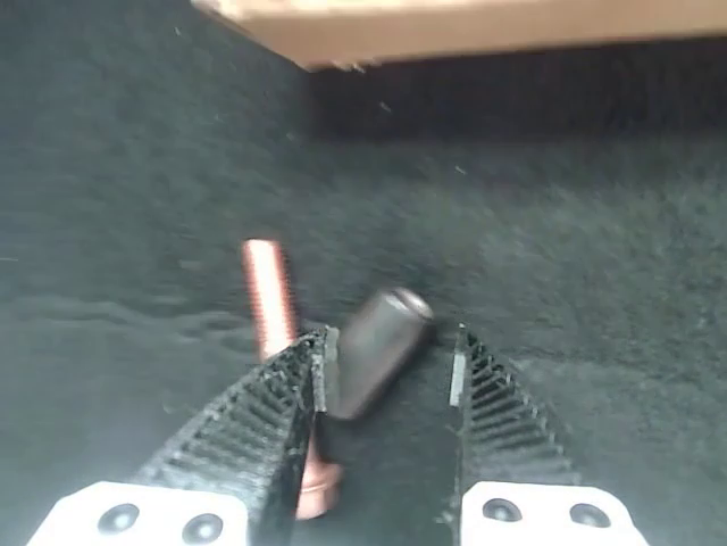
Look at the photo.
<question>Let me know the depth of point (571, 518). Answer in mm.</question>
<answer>78 mm</answer>
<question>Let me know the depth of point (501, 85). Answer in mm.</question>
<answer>122 mm</answer>
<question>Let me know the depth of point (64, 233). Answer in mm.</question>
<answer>166 mm</answer>
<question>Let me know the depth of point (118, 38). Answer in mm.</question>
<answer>154 mm</answer>
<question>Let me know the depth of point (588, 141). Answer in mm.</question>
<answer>117 mm</answer>
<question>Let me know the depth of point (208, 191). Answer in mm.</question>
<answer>148 mm</answer>
